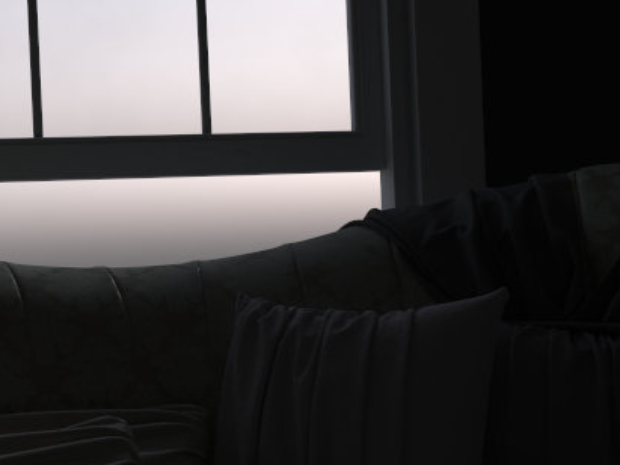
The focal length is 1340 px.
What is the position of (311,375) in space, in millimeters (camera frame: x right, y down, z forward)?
(2, 262, 2461)

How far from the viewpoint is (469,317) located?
2505 millimetres

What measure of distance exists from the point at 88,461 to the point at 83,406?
1.19 ft

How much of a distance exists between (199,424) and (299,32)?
1.30 meters

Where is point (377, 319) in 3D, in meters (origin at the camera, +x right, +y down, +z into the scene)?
(0.13, 0.17, 2.55)

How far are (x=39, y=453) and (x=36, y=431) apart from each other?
28cm

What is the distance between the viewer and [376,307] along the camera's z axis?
2.80 meters

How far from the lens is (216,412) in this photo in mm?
2660

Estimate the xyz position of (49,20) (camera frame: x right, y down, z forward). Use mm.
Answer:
(-645, -524, 3288)

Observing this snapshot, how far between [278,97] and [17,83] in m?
0.67

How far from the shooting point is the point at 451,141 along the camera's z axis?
11.4 feet

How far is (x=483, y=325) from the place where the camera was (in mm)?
2507

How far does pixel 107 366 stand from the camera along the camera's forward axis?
2626mm

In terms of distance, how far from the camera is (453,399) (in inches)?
95.6

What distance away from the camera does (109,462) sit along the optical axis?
7.42 feet

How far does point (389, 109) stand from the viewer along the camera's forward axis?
3.47 m
